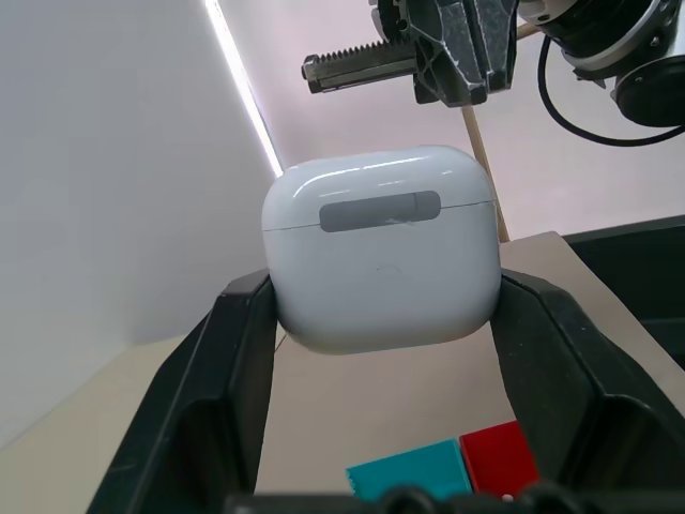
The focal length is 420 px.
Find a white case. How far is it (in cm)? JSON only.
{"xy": [381, 240], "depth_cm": 8.6}
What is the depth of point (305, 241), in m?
0.086
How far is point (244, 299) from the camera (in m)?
0.081
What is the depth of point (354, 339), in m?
0.091
